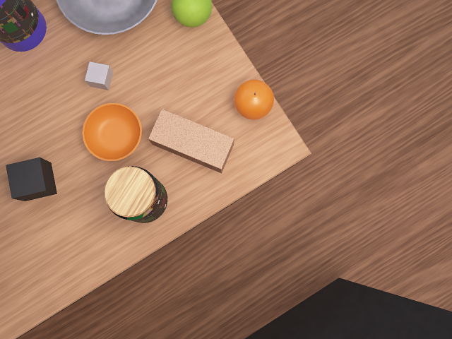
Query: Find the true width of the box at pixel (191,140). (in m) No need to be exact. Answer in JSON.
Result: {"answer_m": 0.06}
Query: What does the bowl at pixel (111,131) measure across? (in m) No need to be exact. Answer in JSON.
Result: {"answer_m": 0.10}
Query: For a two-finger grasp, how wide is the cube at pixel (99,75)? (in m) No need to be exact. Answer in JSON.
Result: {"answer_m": 0.04}
